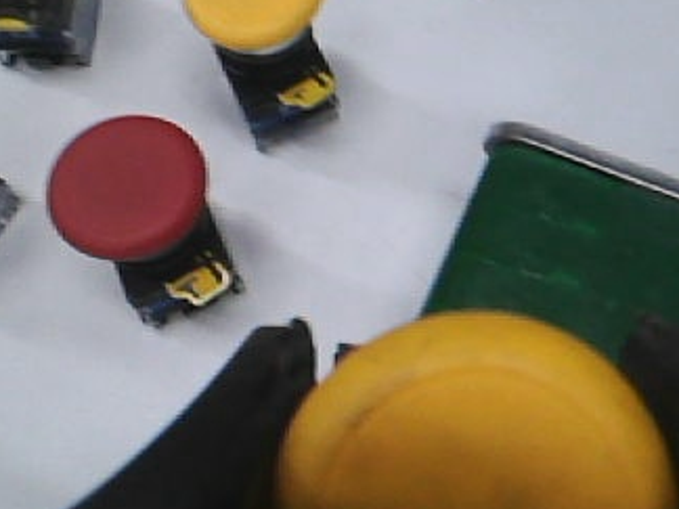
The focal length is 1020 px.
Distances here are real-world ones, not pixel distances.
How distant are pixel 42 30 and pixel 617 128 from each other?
0.609ft

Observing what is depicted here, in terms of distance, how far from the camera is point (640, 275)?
25.0 centimetres

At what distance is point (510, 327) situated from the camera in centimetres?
10.2

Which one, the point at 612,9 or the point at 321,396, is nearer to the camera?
the point at 321,396

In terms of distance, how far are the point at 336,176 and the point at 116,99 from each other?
0.078m

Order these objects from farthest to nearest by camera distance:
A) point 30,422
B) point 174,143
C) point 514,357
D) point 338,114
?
point 338,114 → point 30,422 → point 174,143 → point 514,357

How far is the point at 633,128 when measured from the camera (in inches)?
13.18

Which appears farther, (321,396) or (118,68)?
(118,68)

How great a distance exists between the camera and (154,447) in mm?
97

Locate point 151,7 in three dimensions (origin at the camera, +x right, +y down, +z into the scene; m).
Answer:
(-0.065, -0.086, 0.360)

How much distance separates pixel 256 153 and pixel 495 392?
9.94 inches

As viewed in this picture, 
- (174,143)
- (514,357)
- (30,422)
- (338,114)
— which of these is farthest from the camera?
(338,114)

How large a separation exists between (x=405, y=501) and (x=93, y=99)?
280 mm

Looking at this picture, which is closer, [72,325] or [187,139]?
[187,139]

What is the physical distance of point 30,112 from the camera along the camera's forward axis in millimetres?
351

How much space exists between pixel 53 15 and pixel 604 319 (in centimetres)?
19.0

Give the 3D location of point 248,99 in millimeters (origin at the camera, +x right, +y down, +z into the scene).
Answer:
(-27, -46, 310)

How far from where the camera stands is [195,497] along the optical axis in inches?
3.39

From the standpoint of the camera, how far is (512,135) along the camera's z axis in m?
0.264

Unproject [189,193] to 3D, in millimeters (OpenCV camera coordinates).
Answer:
(-36, -15, 259)

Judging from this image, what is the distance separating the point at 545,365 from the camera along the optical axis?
0.097 metres

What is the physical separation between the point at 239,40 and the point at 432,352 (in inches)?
7.45

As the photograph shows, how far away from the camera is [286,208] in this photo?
334 millimetres
